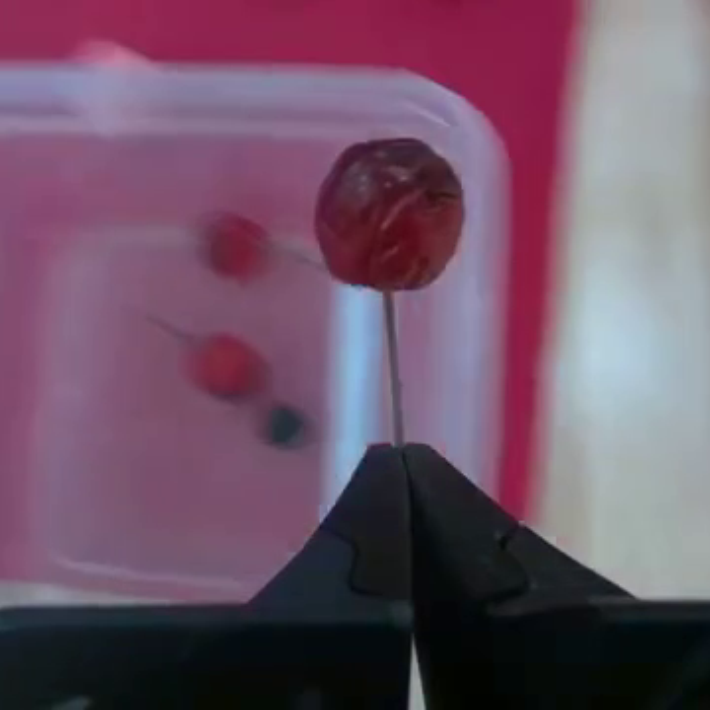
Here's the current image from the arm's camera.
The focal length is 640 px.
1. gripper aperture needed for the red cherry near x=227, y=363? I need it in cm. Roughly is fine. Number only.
3
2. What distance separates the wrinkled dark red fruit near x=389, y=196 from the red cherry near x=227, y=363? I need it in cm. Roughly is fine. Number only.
13
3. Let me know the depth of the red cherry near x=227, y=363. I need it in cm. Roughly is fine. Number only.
22
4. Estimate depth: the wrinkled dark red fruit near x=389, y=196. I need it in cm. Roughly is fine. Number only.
10
